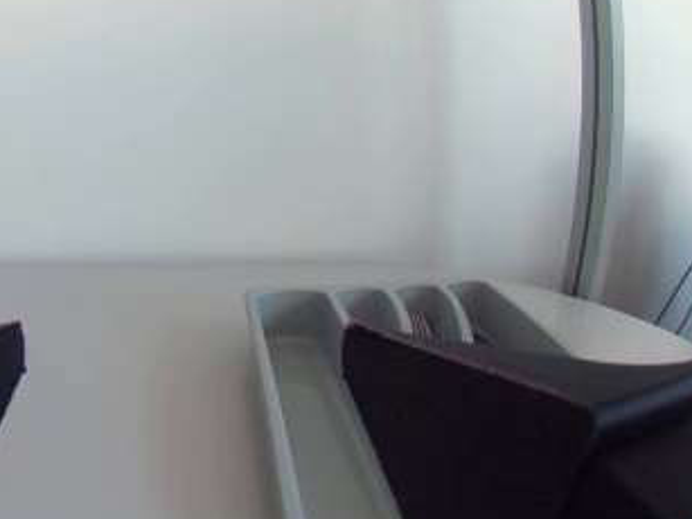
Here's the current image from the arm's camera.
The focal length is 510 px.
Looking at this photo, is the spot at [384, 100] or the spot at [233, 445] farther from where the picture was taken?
The spot at [384, 100] is farther.
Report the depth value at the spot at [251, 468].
Its depth is about 35 cm.
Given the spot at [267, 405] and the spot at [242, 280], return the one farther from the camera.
The more distant is the spot at [242, 280].
